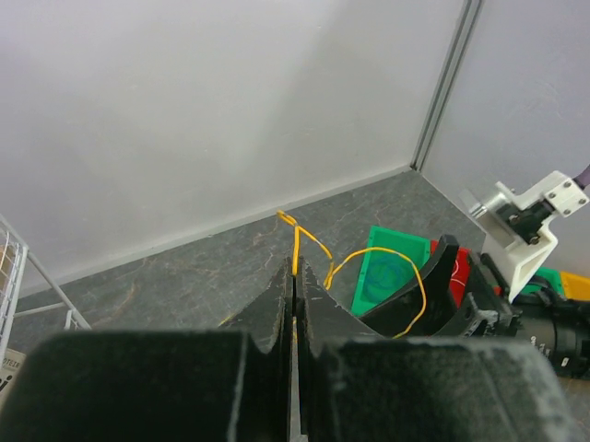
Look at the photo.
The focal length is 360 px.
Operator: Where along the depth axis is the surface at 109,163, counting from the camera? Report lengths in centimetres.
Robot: 62.6 cm
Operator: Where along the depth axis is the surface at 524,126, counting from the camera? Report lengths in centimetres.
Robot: 74.2 cm
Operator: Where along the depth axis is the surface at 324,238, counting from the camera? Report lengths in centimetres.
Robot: 81.8 cm
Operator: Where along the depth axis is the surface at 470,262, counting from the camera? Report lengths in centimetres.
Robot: 27.4 cm
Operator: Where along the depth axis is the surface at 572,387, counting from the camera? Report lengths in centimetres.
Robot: 61.1 cm
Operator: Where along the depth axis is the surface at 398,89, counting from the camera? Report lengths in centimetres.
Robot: 83.1 cm
